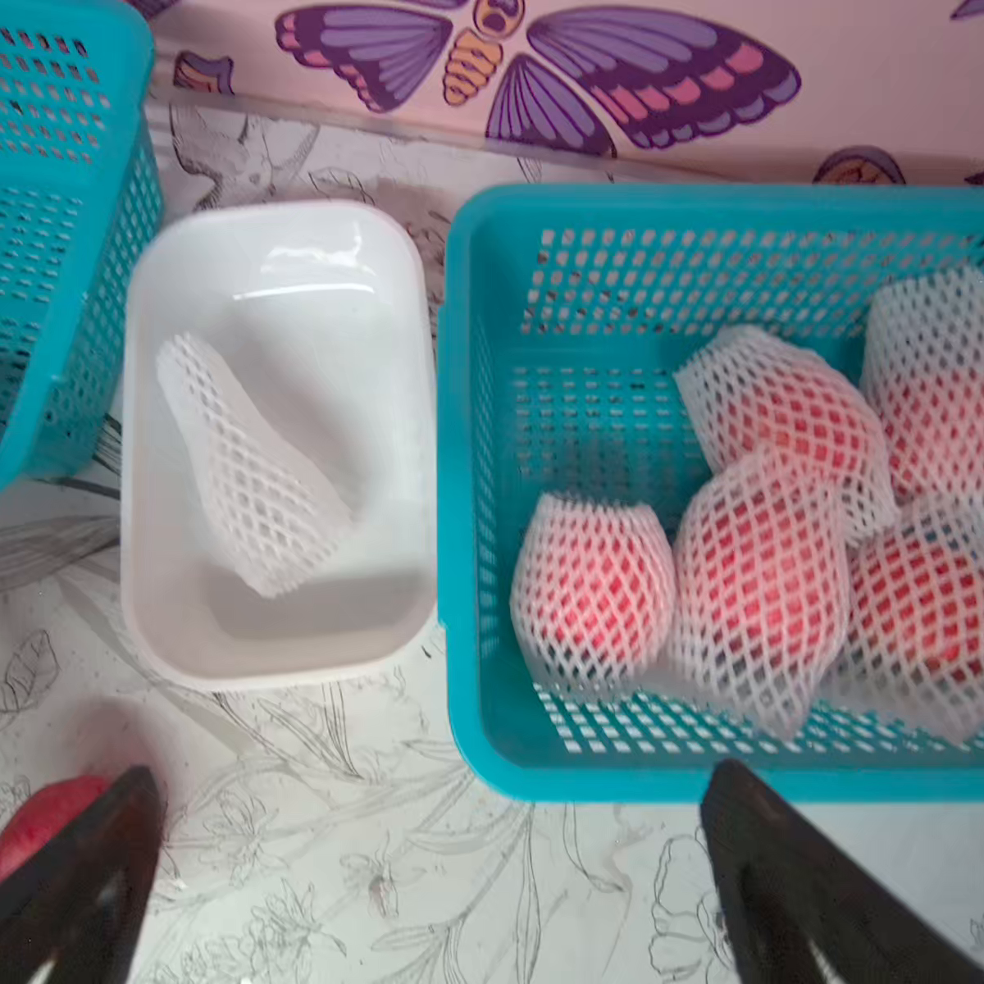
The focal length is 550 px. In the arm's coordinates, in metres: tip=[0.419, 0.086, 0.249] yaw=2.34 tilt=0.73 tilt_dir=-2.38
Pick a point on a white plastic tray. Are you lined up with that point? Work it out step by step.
White plastic tray: pixel (293, 284)
Spot straight below the gripper: (429, 691)
Gap right in the picture ≈ -0.091 m
Gap up in the picture ≈ 0.235 m
Picture right, in the arm's axes = (cos(yaw), sin(yaw)) = (cos(2.34), sin(2.34)) = (-0.696, 0.718)
Picture up, in the arm's axes = (-sin(yaw), cos(yaw)) = (-0.718, -0.696)
Move = gap right × picture right + gap up × picture up = -0.091 × (-0.696, 0.718) + 0.235 × (-0.718, -0.696) = (-0.105, -0.229) m
Target = tip + move = (0.419, 0.086) + (-0.105, -0.229) = (0.314, -0.143) m
Length of the move = √((-0.105)² + (-0.229)²) = 0.252 m
Lined up (within 0.02 m)? 0.252 ≥ 0.02, so no
